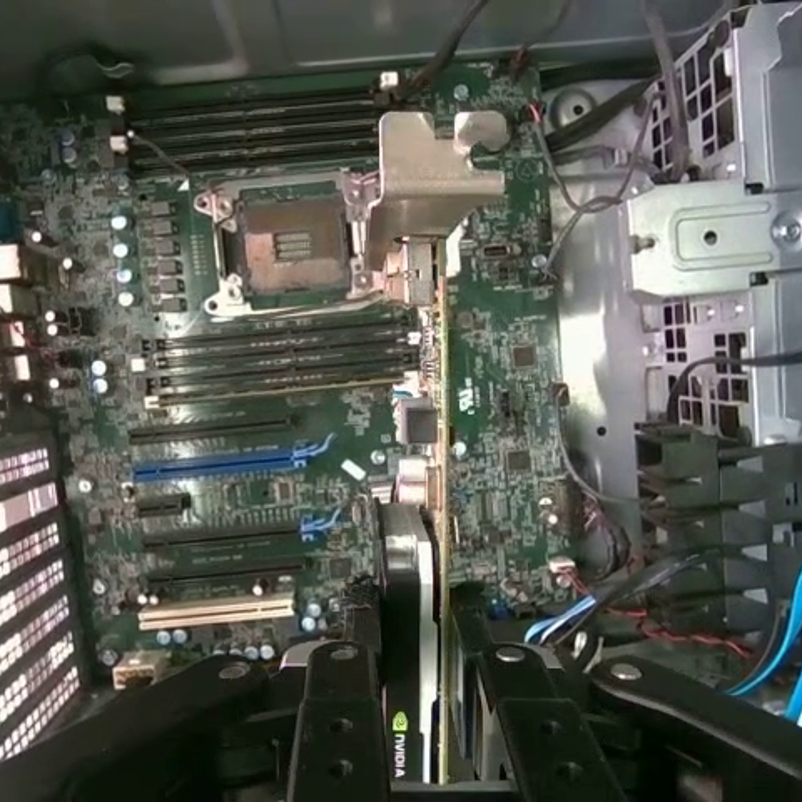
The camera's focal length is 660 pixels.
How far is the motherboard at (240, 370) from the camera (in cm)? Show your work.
Real span ≈ 29.5 cm
Opposite edges: (27, 389), (557, 344)
Apparent span = √((557 - 27)² + (389 - 344)²) = 532 px
Distance from the camera = focal length × real span / apparent span = 660 × 29.5 / 532 = 36.6 cm
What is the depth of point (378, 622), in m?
0.129
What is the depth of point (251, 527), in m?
0.371
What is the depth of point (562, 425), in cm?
37.1
